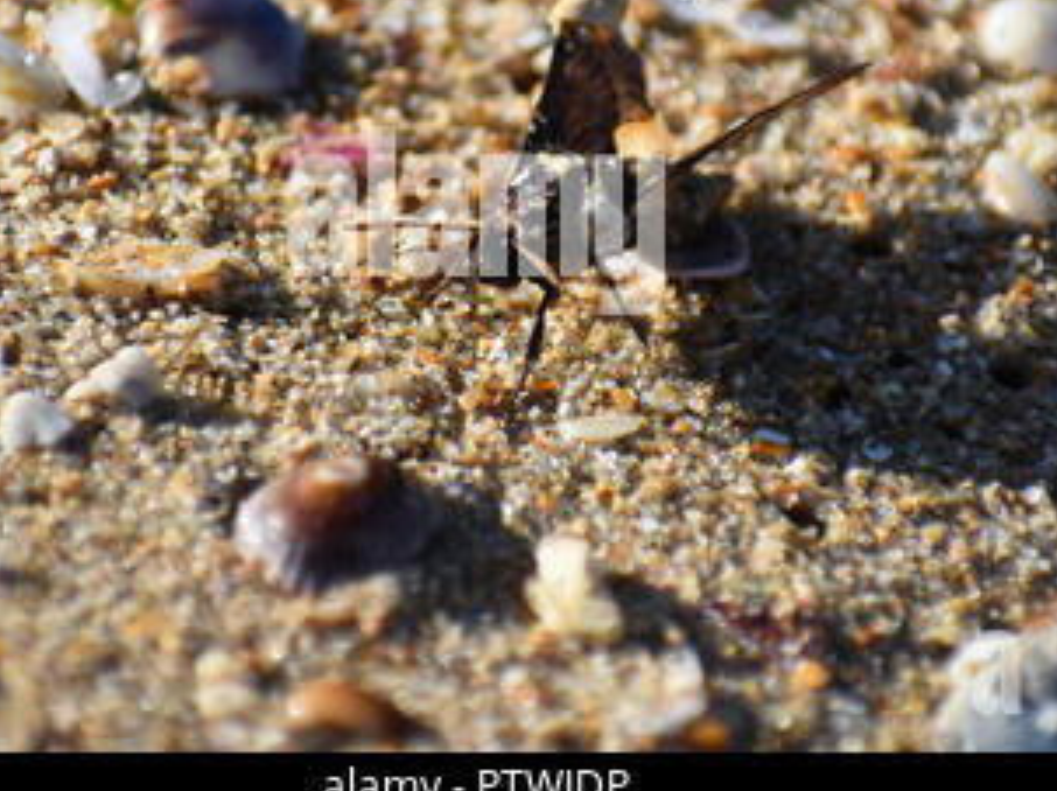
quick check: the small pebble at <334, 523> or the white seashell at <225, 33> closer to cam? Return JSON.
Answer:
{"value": "small pebble"}
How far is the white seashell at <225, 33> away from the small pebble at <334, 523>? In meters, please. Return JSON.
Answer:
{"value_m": 0.046}
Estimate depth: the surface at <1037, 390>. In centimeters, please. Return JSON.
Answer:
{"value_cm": 15.1}
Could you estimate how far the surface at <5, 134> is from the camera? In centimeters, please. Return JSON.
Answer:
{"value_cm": 16.1}
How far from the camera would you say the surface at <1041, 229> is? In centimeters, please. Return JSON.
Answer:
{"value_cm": 16.1}
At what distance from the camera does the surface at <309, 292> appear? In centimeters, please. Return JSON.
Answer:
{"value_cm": 15.2}
